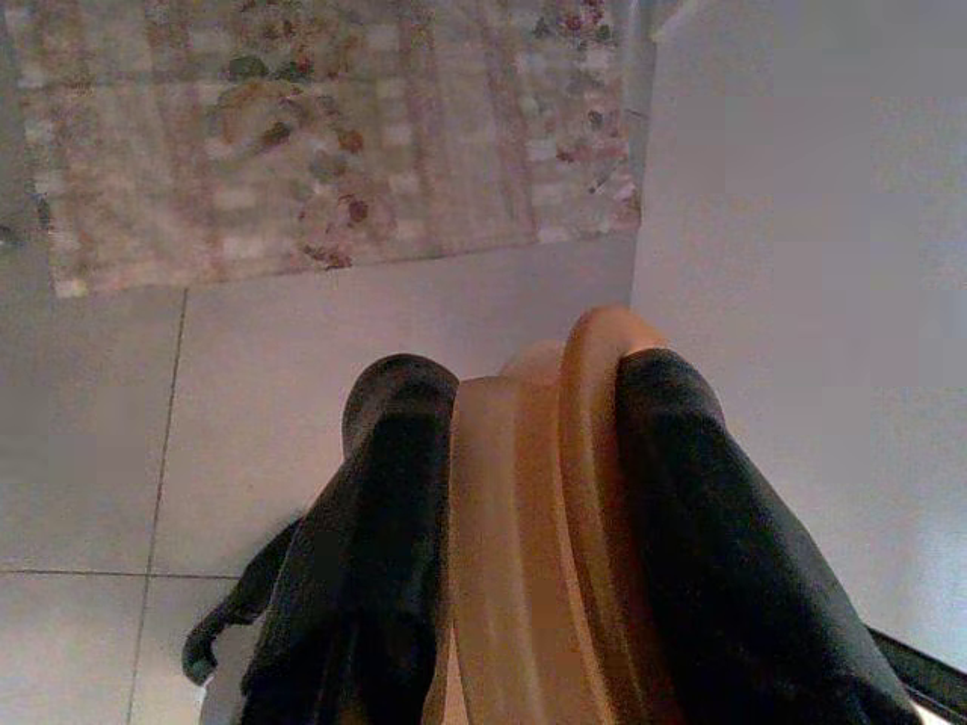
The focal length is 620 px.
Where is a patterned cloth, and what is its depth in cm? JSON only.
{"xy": [216, 139], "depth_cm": 60.7}
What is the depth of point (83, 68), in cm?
57.7
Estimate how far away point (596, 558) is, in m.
0.066
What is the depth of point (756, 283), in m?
0.513
